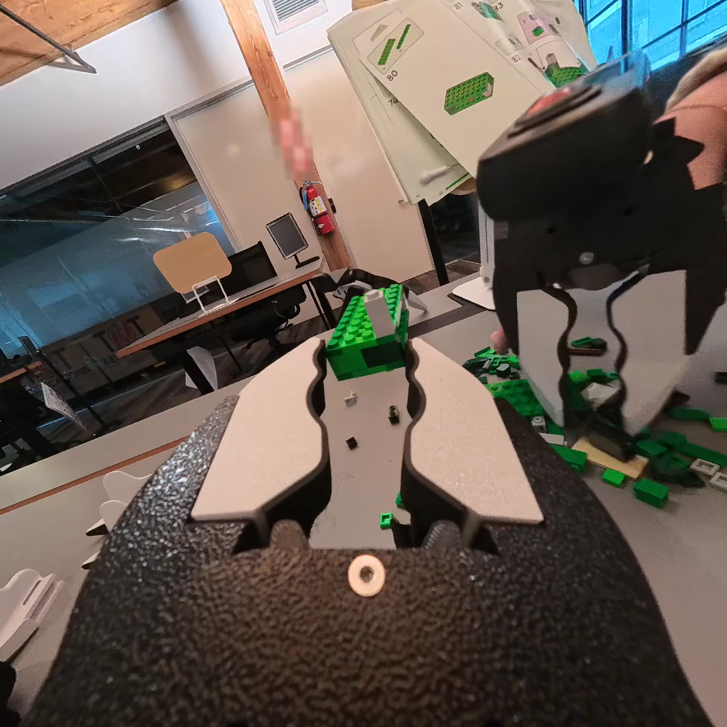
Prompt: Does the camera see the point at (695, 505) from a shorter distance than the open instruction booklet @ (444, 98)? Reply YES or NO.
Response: YES

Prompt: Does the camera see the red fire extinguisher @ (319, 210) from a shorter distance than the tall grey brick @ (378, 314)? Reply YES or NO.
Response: NO

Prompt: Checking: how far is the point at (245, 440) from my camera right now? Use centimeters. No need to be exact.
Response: Roughly 8 cm from the viewpoint.

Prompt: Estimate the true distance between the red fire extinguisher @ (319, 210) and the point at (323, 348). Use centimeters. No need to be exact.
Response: About 237 cm.

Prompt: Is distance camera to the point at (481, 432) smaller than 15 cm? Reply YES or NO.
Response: YES

